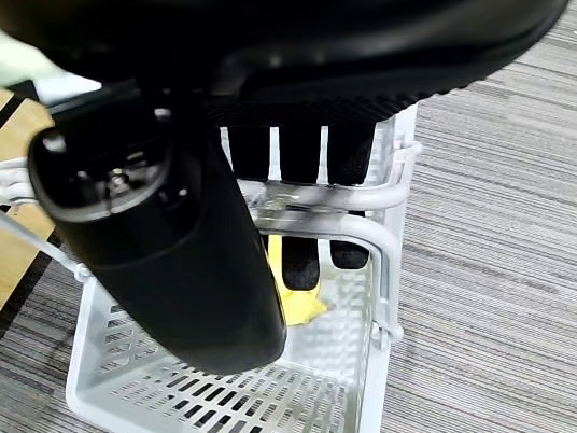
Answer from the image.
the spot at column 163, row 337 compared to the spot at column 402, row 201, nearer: the spot at column 163, row 337
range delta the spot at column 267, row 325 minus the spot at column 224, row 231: 2 centimeters
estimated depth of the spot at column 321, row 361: 44 centimeters
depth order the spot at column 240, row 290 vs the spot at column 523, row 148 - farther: the spot at column 523, row 148
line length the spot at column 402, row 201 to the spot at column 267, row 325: 6 centimeters
